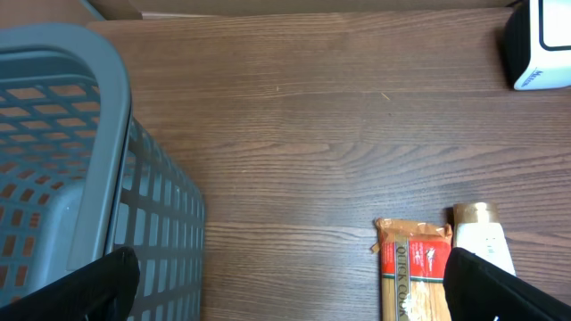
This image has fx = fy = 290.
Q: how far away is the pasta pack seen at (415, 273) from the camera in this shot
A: around 0.345 m
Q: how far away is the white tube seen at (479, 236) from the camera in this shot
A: around 0.341 m
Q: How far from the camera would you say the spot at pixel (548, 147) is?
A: around 0.409 m
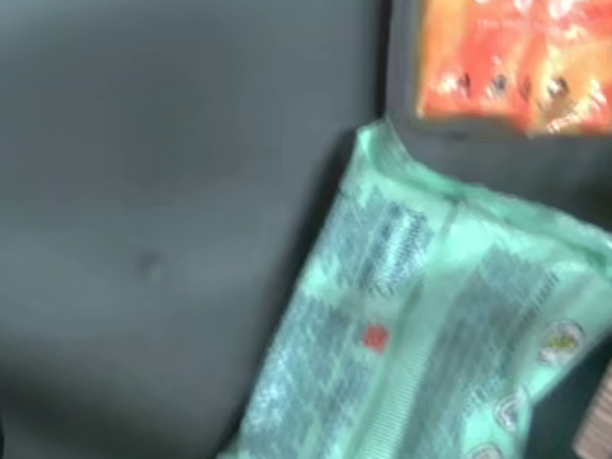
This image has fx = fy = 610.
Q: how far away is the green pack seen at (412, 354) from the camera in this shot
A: around 0.138 m
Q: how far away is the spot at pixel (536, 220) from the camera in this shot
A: around 0.137 m
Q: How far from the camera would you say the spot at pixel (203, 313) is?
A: around 0.160 m
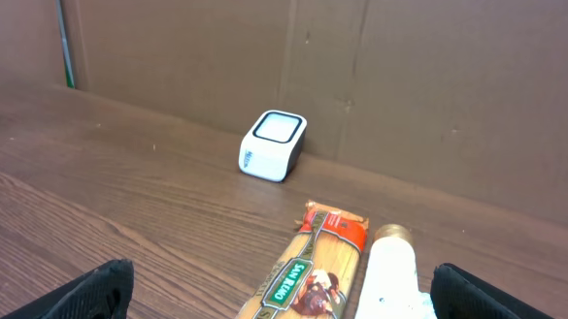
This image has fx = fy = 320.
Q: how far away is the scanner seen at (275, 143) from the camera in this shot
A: around 0.534 m
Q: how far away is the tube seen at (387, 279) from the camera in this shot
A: around 0.307 m
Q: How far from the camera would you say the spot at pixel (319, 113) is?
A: around 0.645 m
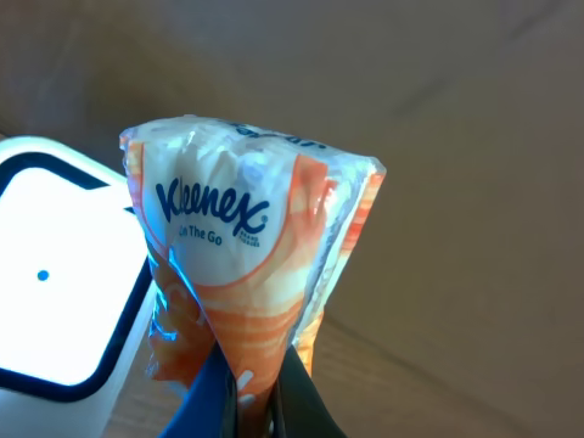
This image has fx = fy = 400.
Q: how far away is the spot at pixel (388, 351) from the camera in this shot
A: around 0.396 m
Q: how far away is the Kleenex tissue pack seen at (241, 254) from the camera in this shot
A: around 0.073 m
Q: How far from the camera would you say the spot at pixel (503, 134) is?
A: around 0.212 m
